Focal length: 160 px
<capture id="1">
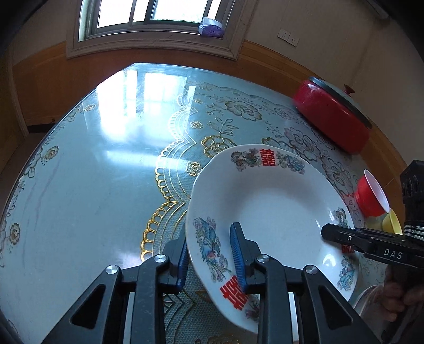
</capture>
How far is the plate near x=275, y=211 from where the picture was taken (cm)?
16.2

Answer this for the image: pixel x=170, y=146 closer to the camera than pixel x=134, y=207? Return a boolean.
False

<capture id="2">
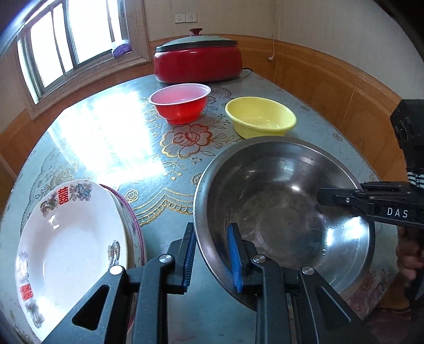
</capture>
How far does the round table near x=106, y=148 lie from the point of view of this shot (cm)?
26.5

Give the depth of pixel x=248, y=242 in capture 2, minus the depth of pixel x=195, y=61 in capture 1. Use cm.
-80.5

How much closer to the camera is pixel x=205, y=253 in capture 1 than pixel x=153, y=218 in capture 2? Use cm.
8.1

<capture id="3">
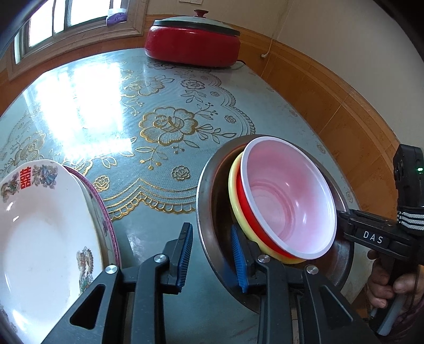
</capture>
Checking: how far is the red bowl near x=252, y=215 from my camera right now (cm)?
9.8

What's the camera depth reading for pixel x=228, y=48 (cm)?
36.1

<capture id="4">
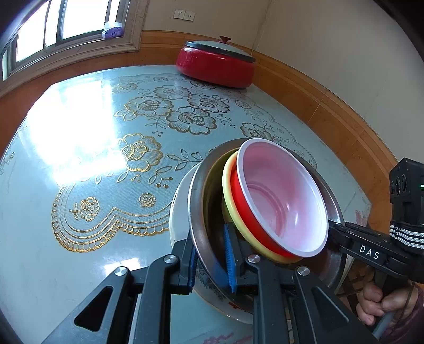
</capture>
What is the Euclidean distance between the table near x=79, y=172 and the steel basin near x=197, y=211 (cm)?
19.8

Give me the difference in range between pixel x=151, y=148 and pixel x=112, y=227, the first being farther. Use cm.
8.8

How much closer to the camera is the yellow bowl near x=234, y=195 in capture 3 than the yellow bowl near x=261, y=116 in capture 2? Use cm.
16.8

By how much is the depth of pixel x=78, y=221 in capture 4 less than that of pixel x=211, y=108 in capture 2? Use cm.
18.9

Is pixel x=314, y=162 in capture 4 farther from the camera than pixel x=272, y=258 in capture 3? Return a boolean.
True

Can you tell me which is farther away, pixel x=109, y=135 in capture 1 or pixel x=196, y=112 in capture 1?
pixel x=196, y=112 in capture 1

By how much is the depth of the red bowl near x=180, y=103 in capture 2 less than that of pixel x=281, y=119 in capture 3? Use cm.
8.6

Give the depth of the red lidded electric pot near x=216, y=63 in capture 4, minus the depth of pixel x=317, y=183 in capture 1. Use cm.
26.6

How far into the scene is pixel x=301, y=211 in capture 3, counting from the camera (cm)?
15.6

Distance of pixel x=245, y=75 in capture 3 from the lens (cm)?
44.6

